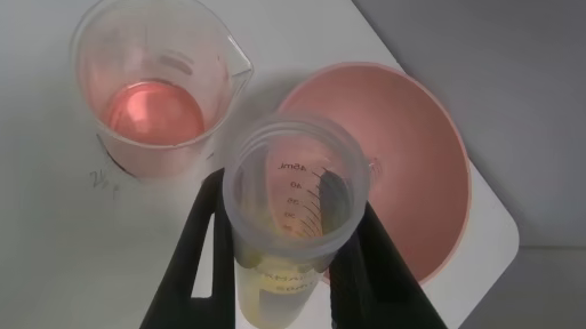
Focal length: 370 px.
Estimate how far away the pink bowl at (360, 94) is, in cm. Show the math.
Physical size: about 14.1 cm
Edges: (328, 68), (462, 232)
Size in the image = sqrt((462 - 328)^2 + (232 - 68)^2) = 212 px
Depth = focal length * physical size / size in the image = 370 * 14.1 / 212 = 24.6 cm
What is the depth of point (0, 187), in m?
0.243
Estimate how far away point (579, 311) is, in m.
0.352
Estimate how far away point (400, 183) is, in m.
0.289
